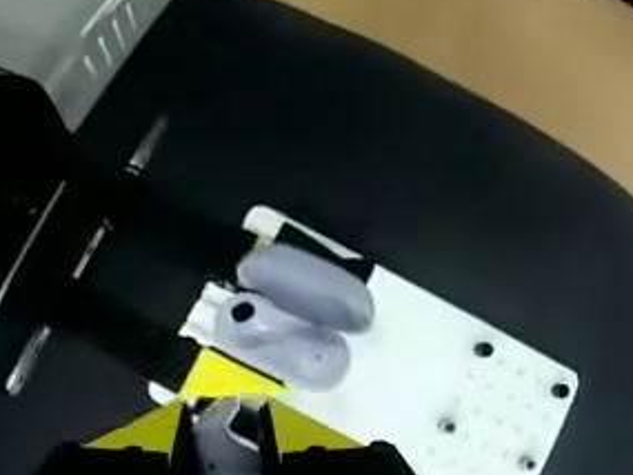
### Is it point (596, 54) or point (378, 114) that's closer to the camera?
Point (378, 114)

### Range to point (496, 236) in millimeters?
358 mm

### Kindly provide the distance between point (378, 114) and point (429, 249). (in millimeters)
118 mm

